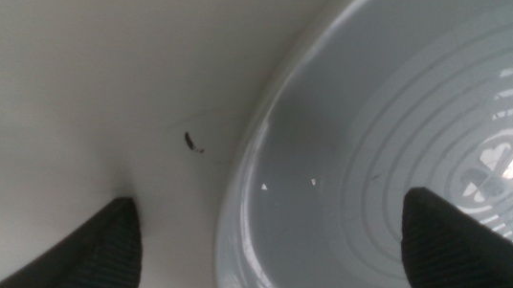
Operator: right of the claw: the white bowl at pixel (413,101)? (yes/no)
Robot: Yes.
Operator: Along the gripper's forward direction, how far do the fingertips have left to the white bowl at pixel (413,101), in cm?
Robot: 1.1
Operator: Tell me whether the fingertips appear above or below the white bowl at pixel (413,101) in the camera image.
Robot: Below.
